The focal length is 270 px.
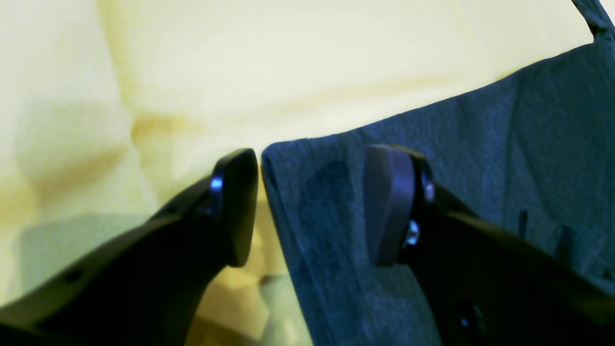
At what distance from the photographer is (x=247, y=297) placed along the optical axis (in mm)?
126

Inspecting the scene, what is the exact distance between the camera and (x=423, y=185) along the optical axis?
0.256ft

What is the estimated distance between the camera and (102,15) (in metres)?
0.127

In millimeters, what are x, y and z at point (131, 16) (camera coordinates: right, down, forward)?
(-82, -74, 131)

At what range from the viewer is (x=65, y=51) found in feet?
0.389

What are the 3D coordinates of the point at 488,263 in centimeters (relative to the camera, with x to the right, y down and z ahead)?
(4.1, 2.1, 6.0)

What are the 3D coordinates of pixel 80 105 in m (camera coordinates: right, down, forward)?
(-0.095, -0.029, 0.117)

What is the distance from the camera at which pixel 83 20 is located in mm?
123

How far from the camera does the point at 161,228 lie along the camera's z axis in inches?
2.70

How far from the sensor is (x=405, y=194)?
0.078 meters

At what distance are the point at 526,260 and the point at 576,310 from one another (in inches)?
0.47

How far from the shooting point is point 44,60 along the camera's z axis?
0.116m

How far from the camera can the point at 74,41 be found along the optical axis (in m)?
0.121
